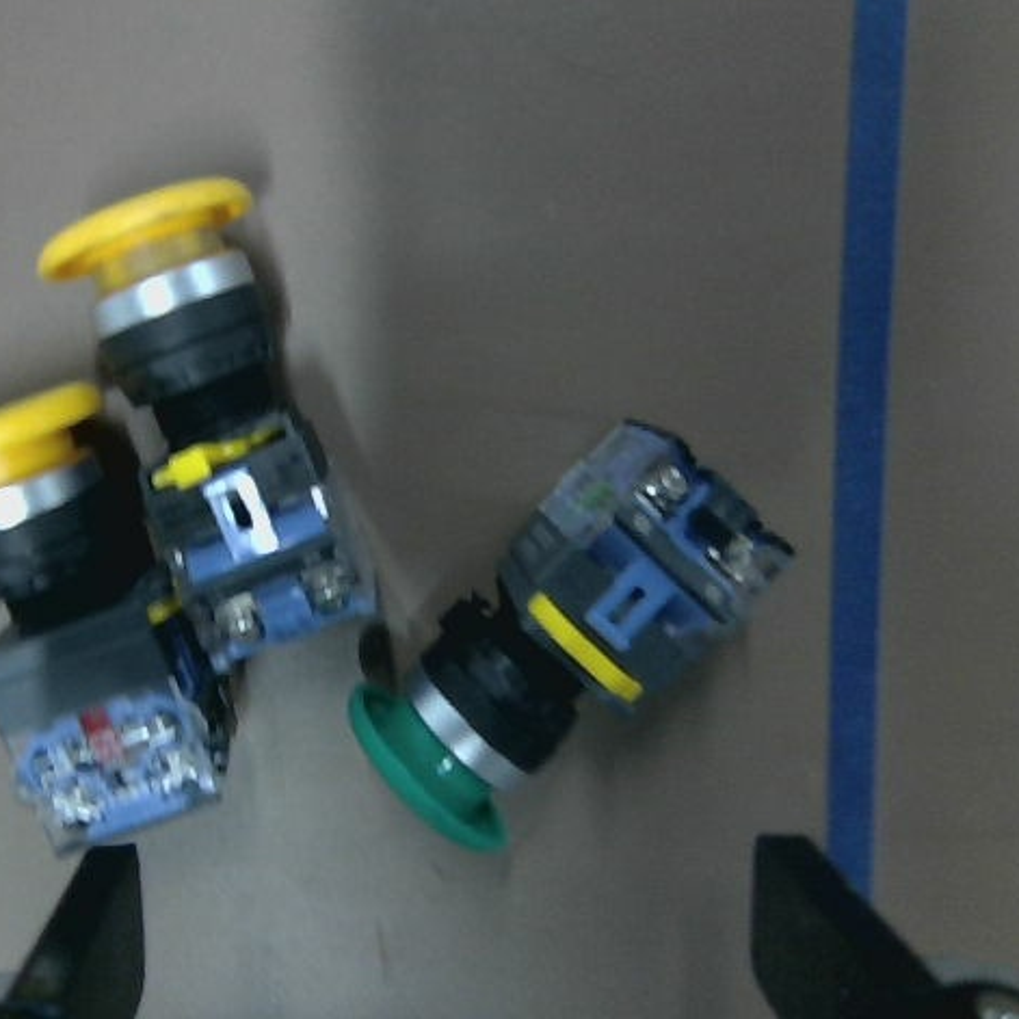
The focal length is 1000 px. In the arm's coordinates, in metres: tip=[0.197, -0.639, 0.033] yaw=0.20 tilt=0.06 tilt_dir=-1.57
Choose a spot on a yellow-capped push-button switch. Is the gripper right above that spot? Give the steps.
Yellow-capped push-button switch: pixel (20, 440)
Spot straight below the gripper: (427, 776)
Gap right in the image ≈ -0.072 m
Gap up in the image ≈ 0.066 m
Image right, in the arm's axes = (cos(yaw), sin(yaw)) = (cos(0.20), sin(0.20)) = (0.980, 0.199)
Image up, in the arm's axes = (-sin(yaw), cos(yaw)) = (-0.199, 0.980)
Move = gap right × image right + gap up × image up = -0.072 × (0.980, 0.199) + 0.066 × (-0.199, 0.980) = (-0.084, 0.050) m
New position = tip + move = (0.197, -0.639) + (-0.084, 0.050) = (0.113, -0.589) m
Length of the move = √((-0.084)² + 0.050²) = 0.098 m
Lined up (within 0.02 m)? 0.098 ≥ 0.02, so no
